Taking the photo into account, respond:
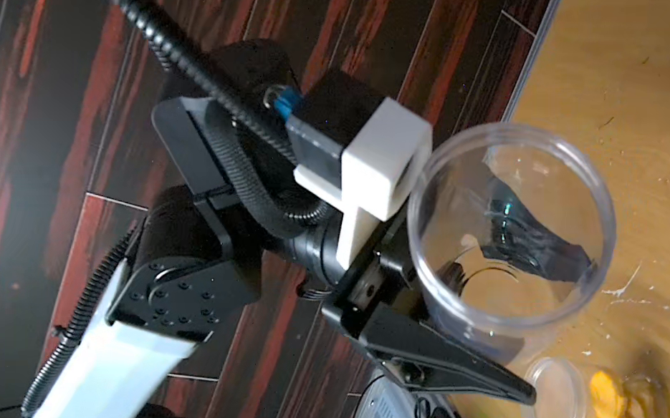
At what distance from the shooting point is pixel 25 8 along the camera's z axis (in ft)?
2.113

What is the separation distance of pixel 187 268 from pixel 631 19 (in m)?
0.559

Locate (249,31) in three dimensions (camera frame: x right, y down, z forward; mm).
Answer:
(-101, -214, 693)

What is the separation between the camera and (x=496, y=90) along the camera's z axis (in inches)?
30.90

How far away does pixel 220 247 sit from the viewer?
29.6cm

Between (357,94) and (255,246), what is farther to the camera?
(255,246)

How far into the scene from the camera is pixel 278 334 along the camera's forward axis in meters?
0.824

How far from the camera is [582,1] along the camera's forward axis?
2.075 feet

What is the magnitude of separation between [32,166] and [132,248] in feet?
1.430

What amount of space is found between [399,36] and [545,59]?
0.219 metres

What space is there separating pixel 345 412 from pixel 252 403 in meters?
0.172

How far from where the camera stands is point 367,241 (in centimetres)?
23.9

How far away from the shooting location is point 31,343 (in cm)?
75.1

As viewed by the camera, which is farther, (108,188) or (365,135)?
(108,188)

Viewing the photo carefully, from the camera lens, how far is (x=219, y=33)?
688mm

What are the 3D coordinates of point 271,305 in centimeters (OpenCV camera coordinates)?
(-9.3, 14.7, 80.6)

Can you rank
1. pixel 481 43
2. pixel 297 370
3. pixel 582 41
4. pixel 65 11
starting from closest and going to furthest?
pixel 582 41 < pixel 65 11 < pixel 481 43 < pixel 297 370

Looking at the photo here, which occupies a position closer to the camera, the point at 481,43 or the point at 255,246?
the point at 255,246

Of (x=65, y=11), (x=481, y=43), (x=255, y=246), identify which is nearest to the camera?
(x=255, y=246)

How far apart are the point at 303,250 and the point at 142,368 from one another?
0.152 m

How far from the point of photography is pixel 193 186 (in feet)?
0.926

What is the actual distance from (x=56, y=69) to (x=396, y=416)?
2.080 feet

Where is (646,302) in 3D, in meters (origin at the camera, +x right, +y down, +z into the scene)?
(0.307, 0.085, 0.416)
